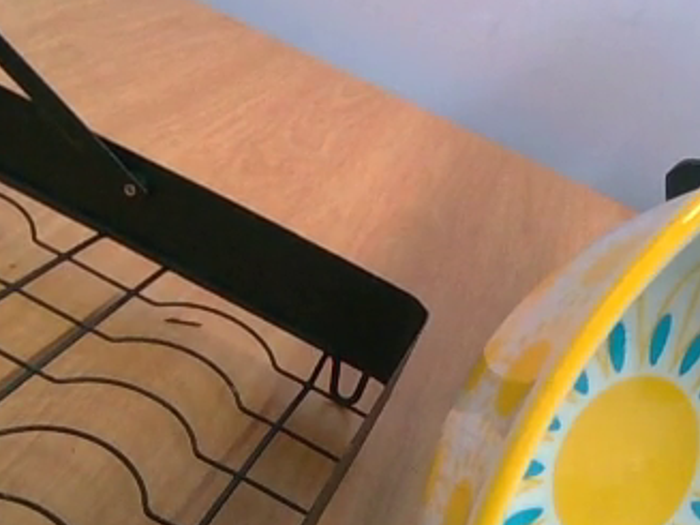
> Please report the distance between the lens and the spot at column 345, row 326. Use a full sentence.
Seen from the camera, the spot at column 345, row 326 lies at a depth of 0.399 m.
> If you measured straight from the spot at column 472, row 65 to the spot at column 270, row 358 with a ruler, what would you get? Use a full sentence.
A straight line from the spot at column 472, row 65 to the spot at column 270, row 358 would be 0.514 m long.
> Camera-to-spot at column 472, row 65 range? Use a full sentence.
The camera sees the spot at column 472, row 65 at a depth of 0.841 m.
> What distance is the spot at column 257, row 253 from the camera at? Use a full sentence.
The distance between the lens and the spot at column 257, row 253 is 0.402 m.
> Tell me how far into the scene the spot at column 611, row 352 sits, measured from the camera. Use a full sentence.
The camera is separated from the spot at column 611, row 352 by 0.126 m.
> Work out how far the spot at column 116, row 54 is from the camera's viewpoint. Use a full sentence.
The spot at column 116, row 54 is at a depth of 0.675 m.
